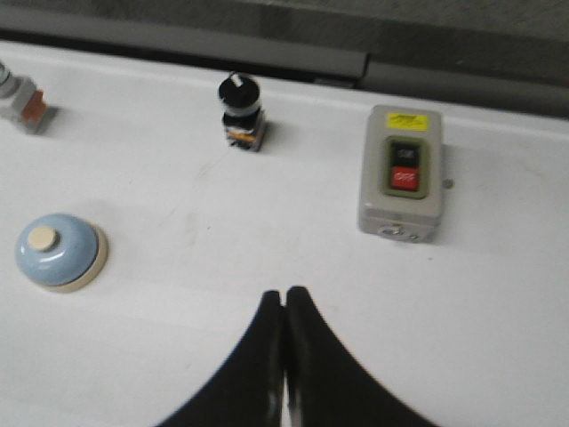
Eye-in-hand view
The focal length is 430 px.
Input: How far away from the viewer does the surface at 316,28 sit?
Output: 330 mm
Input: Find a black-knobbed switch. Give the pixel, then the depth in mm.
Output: 241,110, 320 mm
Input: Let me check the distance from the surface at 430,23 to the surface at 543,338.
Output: 232 mm
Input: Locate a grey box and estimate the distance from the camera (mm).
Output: 402,173, 309 mm
